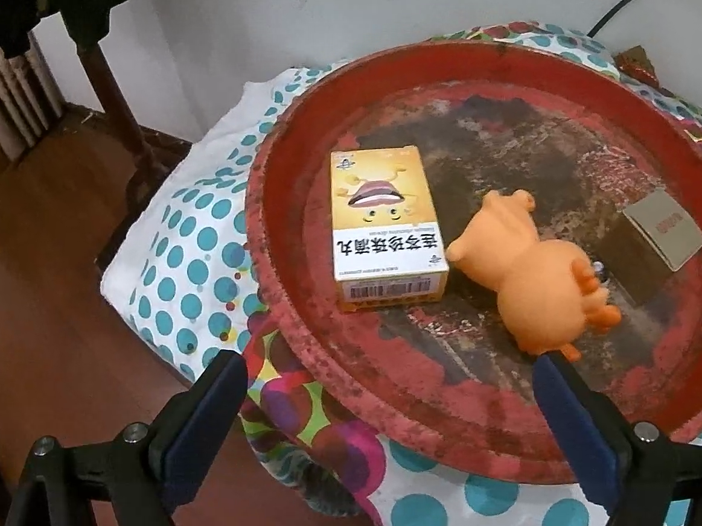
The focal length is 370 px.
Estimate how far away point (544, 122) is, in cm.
27.8
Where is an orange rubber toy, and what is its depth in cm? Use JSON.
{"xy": [550, 297], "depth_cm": 13.8}
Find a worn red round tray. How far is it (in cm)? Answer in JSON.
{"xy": [490, 114], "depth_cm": 28.2}
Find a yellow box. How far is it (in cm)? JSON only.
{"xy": [386, 236], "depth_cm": 17.3}
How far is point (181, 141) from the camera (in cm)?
108.7
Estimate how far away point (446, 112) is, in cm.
28.2
